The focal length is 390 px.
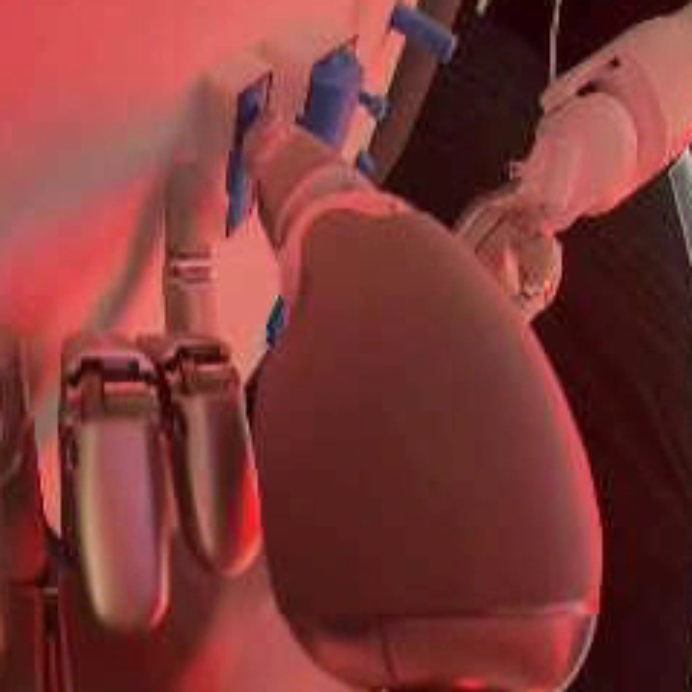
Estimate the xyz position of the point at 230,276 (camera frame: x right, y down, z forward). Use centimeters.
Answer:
(-6.1, -3.0, 20.1)

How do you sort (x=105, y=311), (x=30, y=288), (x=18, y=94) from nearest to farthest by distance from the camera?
1. (x=18, y=94)
2. (x=30, y=288)
3. (x=105, y=311)

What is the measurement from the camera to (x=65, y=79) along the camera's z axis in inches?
2.29

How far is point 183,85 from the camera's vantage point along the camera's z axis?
94mm

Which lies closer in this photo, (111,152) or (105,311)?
(111,152)

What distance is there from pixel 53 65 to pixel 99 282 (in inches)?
2.39

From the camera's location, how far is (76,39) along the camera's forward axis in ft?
0.18

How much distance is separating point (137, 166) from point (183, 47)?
3.0 centimetres

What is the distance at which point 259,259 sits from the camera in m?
0.23

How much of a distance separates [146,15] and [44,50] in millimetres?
27

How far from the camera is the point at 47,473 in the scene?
0.12m

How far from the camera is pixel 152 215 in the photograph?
0.368ft

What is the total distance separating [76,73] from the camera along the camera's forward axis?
0.196ft

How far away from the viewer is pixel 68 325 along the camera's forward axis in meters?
0.10

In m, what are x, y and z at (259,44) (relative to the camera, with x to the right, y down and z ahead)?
(-0.027, -0.083, 0.115)

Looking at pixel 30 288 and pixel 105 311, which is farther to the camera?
pixel 105 311

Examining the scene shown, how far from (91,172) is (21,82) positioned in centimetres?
3.0

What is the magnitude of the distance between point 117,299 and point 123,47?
7.1 cm

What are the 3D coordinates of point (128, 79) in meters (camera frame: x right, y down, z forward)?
(-0.050, -0.051, 0.074)

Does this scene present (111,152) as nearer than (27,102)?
No

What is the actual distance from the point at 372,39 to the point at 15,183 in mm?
218

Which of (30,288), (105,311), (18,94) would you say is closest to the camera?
(18,94)

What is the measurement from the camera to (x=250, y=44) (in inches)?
4.35
